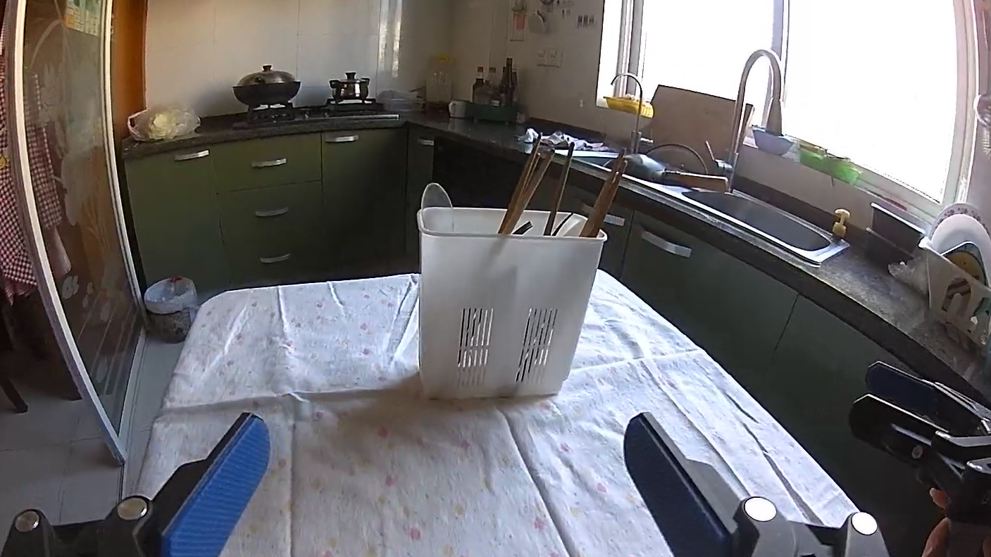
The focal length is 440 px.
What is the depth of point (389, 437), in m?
0.334
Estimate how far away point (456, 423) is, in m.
0.350
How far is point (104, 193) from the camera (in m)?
1.187
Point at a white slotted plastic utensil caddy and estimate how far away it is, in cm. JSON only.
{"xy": [510, 303], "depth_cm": 33.3}
